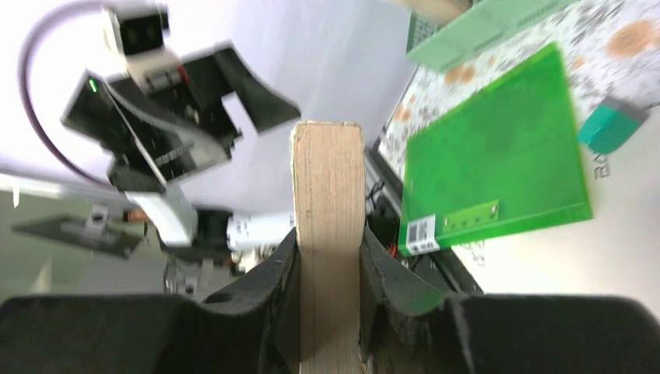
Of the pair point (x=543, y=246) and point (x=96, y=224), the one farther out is point (x=96, y=224).
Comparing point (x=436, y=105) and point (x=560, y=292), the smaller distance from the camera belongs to point (x=560, y=292).
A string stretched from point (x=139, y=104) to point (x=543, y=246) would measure 0.444 m.
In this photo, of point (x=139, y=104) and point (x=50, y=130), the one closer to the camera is point (x=139, y=104).
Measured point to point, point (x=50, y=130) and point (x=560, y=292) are 0.960 m apart.
